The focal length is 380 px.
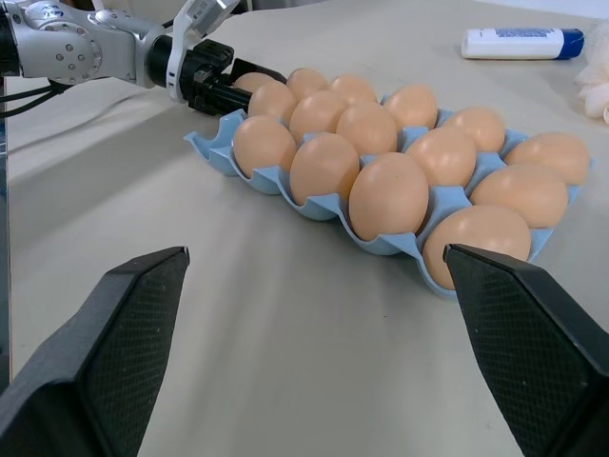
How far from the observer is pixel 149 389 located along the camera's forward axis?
75 millimetres

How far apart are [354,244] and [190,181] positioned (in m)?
0.144

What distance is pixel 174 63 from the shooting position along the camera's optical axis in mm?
326

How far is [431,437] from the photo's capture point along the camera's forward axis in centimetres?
13.9

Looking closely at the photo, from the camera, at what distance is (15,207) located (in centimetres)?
28.3

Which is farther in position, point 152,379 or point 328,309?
point 328,309

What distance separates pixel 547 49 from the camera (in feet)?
1.420

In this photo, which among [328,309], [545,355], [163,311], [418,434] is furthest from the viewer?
[328,309]

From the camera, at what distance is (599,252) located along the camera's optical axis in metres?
0.209

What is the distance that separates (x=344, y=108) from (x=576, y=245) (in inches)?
6.63

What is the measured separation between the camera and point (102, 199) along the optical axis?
28.3 centimetres

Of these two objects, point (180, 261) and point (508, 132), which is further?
point (508, 132)

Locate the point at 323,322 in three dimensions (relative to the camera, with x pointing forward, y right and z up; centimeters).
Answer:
(18.5, 1.3, -4.7)

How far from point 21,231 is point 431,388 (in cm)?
27.7

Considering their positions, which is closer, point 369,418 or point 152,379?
point 152,379

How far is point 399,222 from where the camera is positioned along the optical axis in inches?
7.09

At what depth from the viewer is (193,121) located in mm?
383

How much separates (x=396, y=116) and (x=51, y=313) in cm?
24.6

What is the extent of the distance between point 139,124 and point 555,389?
1.346ft

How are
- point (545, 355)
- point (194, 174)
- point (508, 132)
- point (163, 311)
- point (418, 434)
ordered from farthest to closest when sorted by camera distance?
point (194, 174), point (508, 132), point (418, 434), point (163, 311), point (545, 355)

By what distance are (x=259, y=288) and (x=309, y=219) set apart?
0.064 m

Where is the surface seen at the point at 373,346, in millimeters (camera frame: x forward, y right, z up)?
(172, 35, -55)

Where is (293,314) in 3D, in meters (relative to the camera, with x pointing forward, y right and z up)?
(0.189, -0.002, -0.044)
